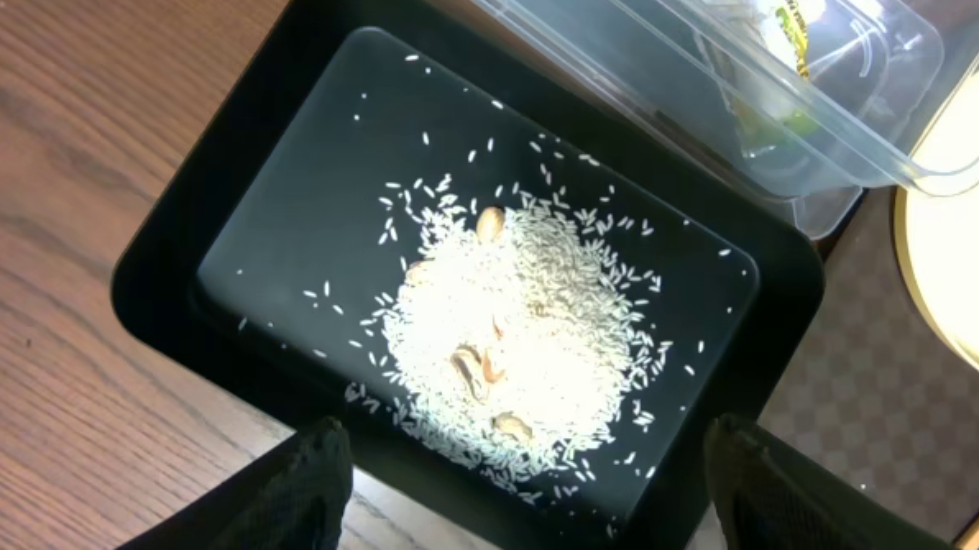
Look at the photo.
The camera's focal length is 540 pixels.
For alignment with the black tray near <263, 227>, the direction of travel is left.
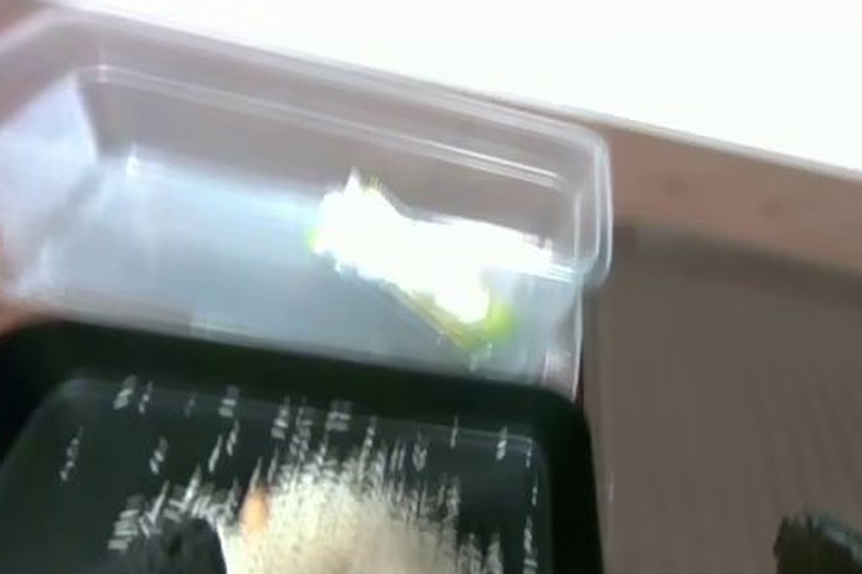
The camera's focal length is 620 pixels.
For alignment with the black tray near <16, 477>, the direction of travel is left.
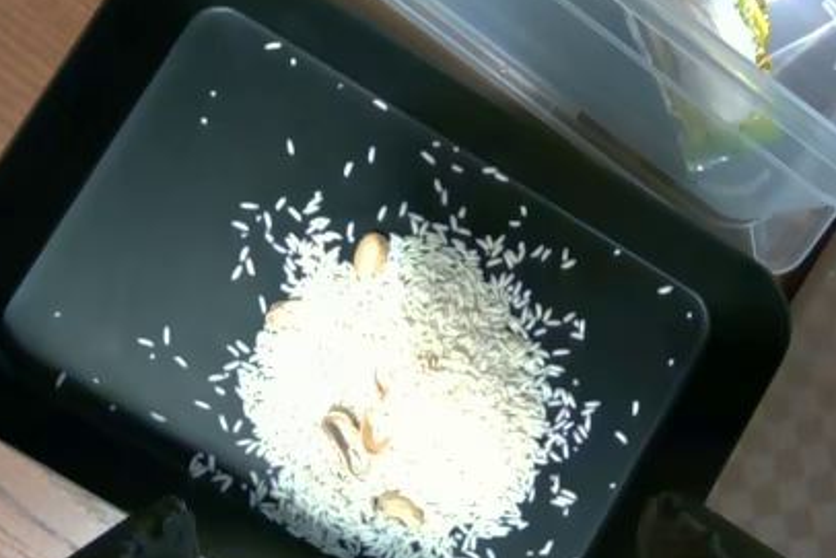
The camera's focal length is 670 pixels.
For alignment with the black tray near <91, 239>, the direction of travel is left.
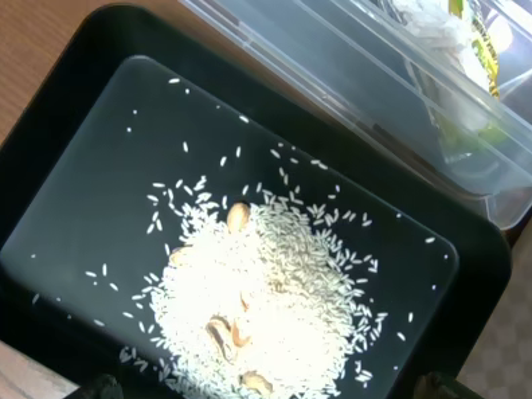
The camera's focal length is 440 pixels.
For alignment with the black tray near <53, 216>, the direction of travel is left.
